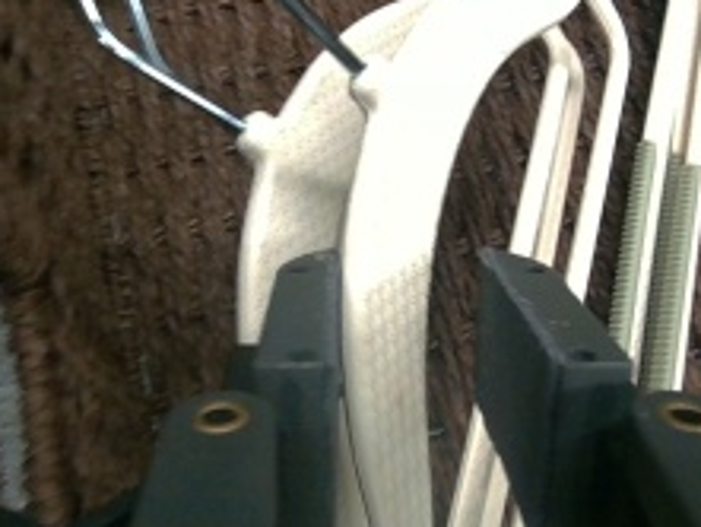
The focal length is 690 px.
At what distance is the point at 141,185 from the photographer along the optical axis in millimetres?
212

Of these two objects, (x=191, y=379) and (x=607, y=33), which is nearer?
(x=191, y=379)

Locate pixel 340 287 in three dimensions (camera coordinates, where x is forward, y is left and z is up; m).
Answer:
(0.097, 0.001, -0.003)

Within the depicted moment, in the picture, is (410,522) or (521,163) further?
(521,163)

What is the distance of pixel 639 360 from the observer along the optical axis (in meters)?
0.20

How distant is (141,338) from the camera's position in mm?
196

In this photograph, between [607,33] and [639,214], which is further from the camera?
[607,33]

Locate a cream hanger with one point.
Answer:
[391,293]

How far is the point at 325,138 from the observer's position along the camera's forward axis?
12.8 centimetres

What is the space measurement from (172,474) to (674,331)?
0.18 m

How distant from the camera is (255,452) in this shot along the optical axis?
0.07 m

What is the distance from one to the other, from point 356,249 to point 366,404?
22mm

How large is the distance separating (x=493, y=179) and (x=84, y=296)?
128 millimetres

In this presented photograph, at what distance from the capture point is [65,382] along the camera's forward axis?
139mm

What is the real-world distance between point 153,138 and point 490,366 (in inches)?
6.08

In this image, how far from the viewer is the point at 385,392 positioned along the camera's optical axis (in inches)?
3.80

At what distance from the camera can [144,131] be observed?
218 mm

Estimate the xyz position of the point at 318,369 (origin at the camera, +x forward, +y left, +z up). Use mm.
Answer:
(76, 3, -12)
